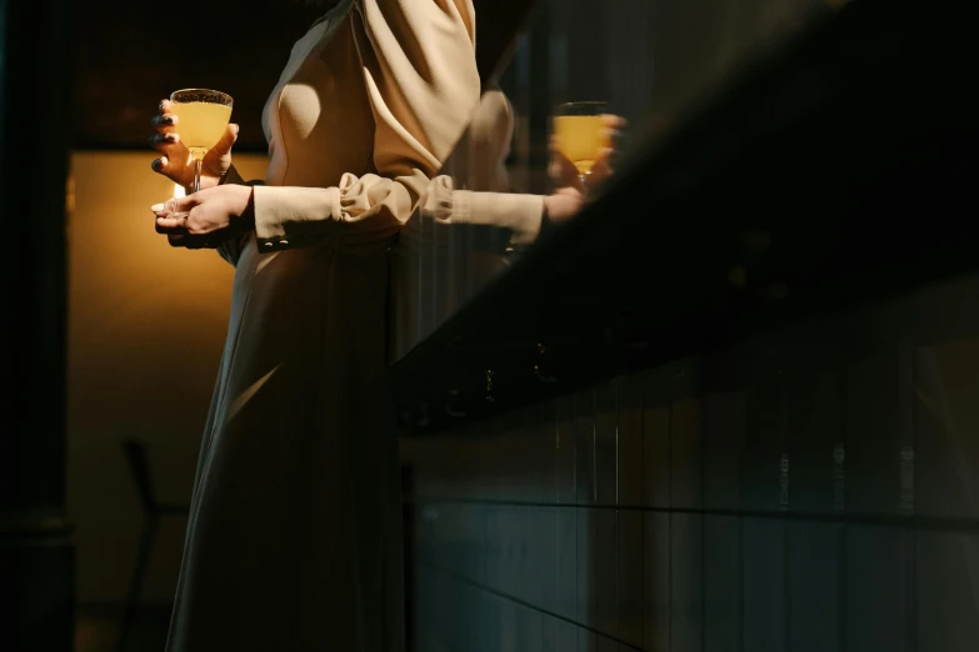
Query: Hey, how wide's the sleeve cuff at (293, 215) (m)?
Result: 0.088
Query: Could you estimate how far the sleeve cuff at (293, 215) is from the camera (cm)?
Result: 261.9
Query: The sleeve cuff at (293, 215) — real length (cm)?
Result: 12.5
